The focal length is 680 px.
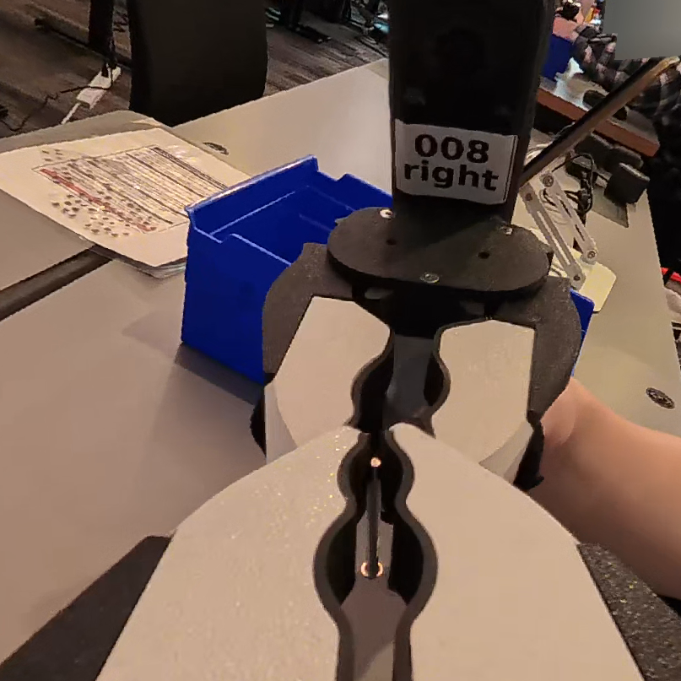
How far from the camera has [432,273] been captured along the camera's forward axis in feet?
0.711

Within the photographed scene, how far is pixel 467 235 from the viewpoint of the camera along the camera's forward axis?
23.6cm

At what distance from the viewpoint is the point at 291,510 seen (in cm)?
9.9

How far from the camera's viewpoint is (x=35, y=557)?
1.067 feet

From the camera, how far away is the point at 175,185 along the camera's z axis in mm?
747

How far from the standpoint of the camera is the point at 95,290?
0.538 m

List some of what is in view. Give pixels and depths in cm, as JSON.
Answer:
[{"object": "open-topped blue plastic bin", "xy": [239, 270], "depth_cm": 46.8}]

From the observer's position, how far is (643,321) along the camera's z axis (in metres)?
1.011

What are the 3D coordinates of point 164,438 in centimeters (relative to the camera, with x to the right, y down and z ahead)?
(-10.8, 6.5, 42.6)

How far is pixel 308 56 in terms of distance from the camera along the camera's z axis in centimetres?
488.6
